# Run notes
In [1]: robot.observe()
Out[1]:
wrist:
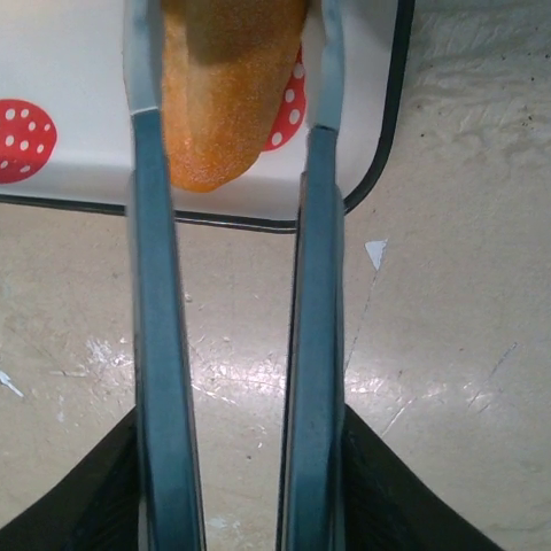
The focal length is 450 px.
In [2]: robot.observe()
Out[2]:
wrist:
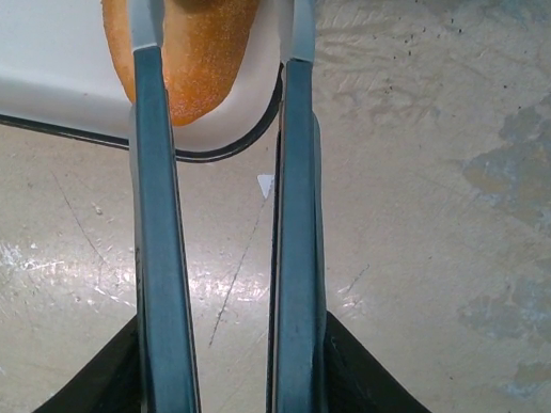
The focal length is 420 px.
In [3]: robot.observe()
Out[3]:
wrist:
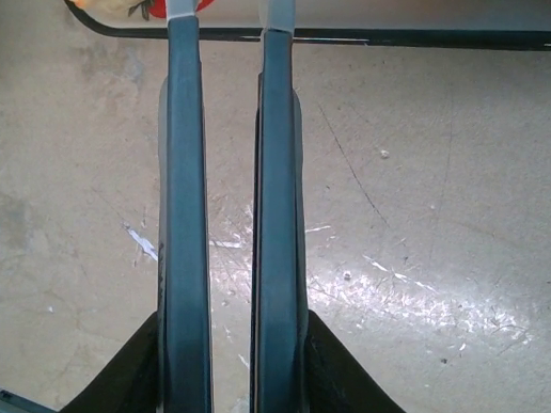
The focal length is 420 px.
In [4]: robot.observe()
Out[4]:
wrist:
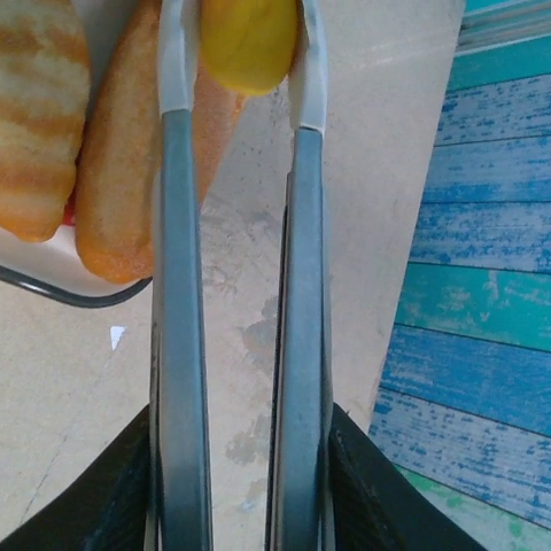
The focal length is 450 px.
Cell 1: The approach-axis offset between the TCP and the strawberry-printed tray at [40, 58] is 17.9 cm.
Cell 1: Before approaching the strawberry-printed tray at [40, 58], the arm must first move 10.2 cm to the left and 6.5 cm up.
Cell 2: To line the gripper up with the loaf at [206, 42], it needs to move 1.1 cm to the left.
